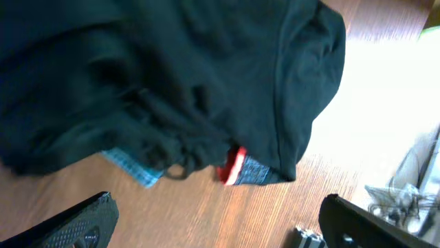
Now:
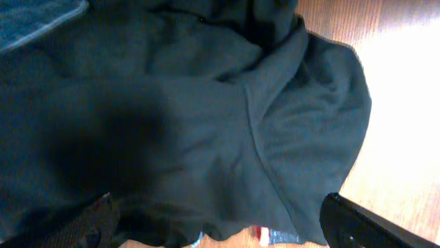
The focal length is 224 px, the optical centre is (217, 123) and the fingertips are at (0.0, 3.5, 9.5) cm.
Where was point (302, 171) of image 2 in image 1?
[301, 105]
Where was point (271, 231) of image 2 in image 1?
[243, 168]
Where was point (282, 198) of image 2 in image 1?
[278, 126]
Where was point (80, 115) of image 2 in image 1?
out of view
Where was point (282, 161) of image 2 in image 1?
[290, 90]
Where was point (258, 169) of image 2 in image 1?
[268, 91]
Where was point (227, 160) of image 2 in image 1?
[249, 71]
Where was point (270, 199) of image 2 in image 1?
[267, 125]
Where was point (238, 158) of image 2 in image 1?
[258, 74]
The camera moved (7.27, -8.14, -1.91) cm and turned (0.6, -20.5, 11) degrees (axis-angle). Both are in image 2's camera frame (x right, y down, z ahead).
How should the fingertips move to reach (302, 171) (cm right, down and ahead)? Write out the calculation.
In image 1: (301, 105)
Lens distortion: small
Without the rotation = (301, 105) rotated by (-0.6, 20.5, -11) degrees = (405, 75)
Shift in x = 405 - 302 = 103 px
Pixels from centre = 405 - 217 = 188 px
Depth = (focal length * move right - pixels from centre * move ahead) / shift = (224 * 7.27 - 188 * (-1.91)) / 103 = (1628.48 - (-359.08)) / 103 = 1987.56 / 103 = 19.3 cm
Right of the camera = (x - centre x) * depth / focal length = (302 - 217) * 19.3 / 224 = 7.3 cm
Down from the camera = (y - centre y) * depth / focal length = (171 - 123) * 19.3 / 224 = 4.1 cm
From the fingertips = (right, down, depth) - fingertips = (7.3, 4.1, 19.3) - (0.0, 3.5, 9.5) = (7.3, 0.6, 9.8) cm
Between the fingers? no
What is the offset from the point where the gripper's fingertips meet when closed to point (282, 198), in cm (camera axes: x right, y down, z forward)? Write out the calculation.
In image 1: (278, 126)
Lens distortion: small
Without the rotation = (278, 126) rotated by (-0.6, 20.5, -11) degrees = (377, 107)
Shift in x = 377 - 282 = 95 px
Pixels from centre = 377 - 217 = 160 px
Depth = (focal length * move right - pixels from centre * move ahead) / shift = (224 * 7.27 - 160 * (-1.91)) / 95 = (1628.48 - (-305.6)) / 95 = 1934.08 / 95 = 20.4 cm
Right of the camera = (x - centre x) * depth / focal length = (282 - 217) * 20.4 / 224 = 5.9 cm
Down from the camera = (y - centre y) * depth / focal length = (198 - 123) * 20.4 / 224 = 6.8 cm
From the fingertips = (right, down, depth) - fingertips = (5.9, 6.8, 20.4) - (0.0, 3.5, 9.5) = (5.9, 3.3, 10.9) cm
Between the fingers? no
